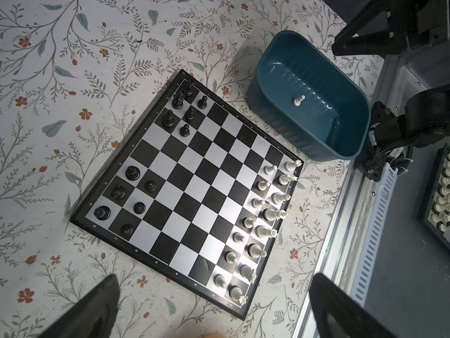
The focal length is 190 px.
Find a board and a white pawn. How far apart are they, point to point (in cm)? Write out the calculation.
Board: at (205, 168), depth ≈ 32.2 cm
White pawn: at (269, 169), depth ≈ 34.6 cm
Offset across the image ≈ 11.2 cm
Depth offset = 34.6 - 32.2 = 2.4 cm
Distance = sqrt(offset across the image^2 + depth offset^2) = sqrt(11.2^2 + 2.4^2) = 11.5 cm
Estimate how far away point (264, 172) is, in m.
0.352
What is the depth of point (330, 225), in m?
0.394
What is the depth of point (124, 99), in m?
0.319
